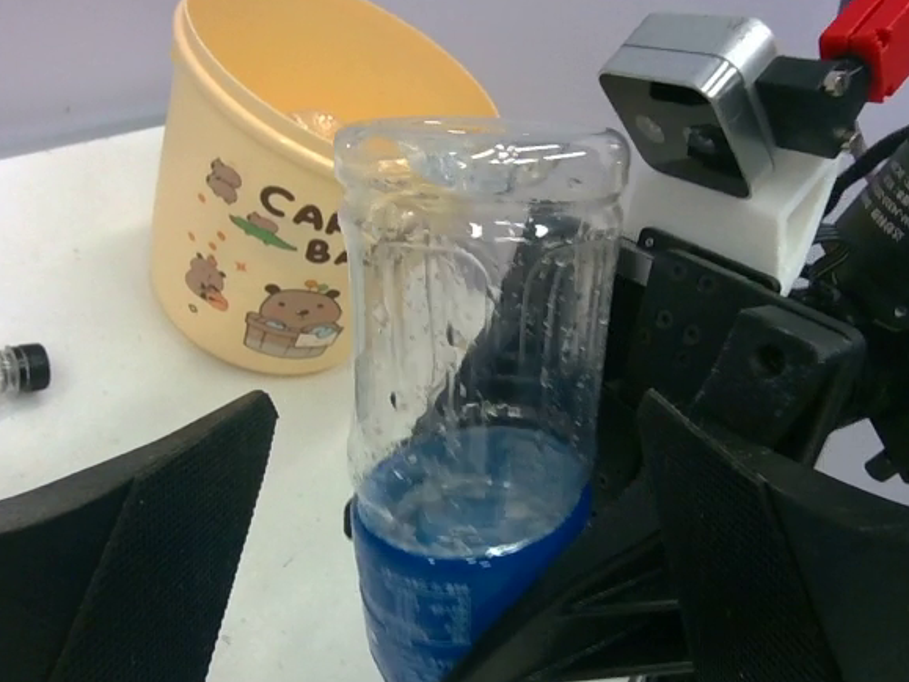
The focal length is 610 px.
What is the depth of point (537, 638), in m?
0.153
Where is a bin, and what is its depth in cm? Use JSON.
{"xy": [206, 187], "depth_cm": 39.2}
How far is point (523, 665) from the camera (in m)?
0.154
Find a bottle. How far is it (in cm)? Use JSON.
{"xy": [473, 311], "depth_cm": 14.5}
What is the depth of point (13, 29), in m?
0.494
